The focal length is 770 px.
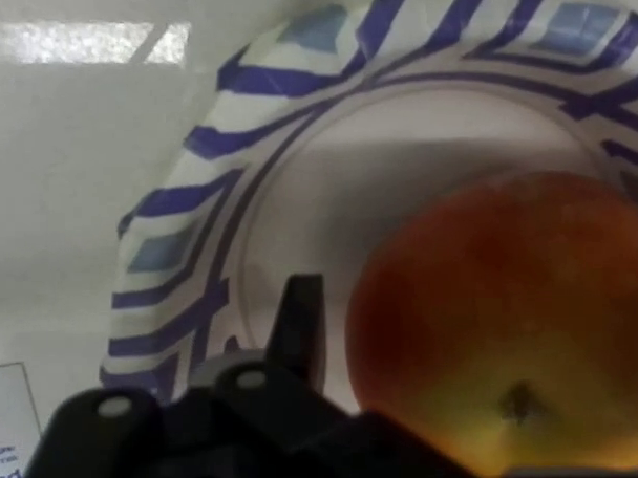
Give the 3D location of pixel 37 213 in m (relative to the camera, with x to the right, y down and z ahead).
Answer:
(-0.062, -0.006, 0.179)

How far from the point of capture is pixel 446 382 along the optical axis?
14.5 cm

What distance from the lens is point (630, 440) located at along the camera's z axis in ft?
0.47

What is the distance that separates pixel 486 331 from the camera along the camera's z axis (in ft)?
0.47

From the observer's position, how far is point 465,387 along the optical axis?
0.14 m

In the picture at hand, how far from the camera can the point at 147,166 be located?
6.96 inches

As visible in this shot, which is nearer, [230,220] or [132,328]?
[132,328]

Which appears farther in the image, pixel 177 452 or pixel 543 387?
pixel 543 387

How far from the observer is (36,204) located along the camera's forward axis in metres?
0.18

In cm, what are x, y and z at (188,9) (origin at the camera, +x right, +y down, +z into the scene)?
(-2.7, -4.9, 16.5)

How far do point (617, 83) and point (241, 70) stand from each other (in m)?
0.07

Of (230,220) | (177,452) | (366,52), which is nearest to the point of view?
(177,452)

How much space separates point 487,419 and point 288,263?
64mm

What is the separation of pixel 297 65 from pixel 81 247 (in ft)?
0.25

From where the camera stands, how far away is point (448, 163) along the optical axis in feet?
0.59

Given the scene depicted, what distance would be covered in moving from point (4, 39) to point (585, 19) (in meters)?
0.12

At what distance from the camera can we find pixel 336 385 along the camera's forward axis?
0.20m

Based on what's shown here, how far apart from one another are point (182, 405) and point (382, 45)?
0.226ft

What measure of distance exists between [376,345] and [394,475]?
67mm

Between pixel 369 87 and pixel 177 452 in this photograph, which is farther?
pixel 369 87

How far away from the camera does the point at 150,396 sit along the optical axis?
115 mm

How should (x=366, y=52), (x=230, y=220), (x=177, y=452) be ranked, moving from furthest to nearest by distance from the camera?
(x=230, y=220)
(x=366, y=52)
(x=177, y=452)

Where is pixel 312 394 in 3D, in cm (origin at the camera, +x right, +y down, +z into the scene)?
(-0.1, 2.3, 11.4)
